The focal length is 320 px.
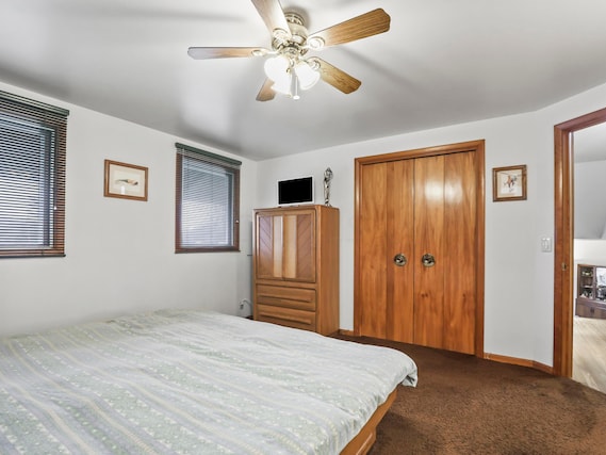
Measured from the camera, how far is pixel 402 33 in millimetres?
1763

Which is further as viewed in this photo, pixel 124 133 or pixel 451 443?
pixel 124 133

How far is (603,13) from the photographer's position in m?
1.61

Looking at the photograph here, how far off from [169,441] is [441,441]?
155 cm

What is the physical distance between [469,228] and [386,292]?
1.09 m

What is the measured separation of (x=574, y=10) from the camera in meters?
1.58

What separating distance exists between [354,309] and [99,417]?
299 centimetres

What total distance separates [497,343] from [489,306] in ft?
1.13

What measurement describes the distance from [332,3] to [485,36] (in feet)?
2.98

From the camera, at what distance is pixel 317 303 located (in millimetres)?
3448

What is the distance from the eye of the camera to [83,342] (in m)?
1.83

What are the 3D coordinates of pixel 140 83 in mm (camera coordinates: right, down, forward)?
(-1200, -1058, 2305)

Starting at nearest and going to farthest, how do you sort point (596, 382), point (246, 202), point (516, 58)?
point (516, 58), point (596, 382), point (246, 202)

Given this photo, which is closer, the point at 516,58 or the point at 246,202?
the point at 516,58

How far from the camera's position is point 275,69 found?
171 cm

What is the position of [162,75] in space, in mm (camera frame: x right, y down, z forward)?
(-987, -1068, 2201)

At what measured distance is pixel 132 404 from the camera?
113 cm

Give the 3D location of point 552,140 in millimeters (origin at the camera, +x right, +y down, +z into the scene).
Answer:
(2132, -748, 2741)

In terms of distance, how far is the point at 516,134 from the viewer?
295 centimetres

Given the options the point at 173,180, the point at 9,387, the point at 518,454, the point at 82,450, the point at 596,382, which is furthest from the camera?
the point at 173,180

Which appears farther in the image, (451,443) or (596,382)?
(596,382)

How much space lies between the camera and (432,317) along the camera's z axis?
10.8 ft

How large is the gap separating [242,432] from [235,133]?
2.99 m
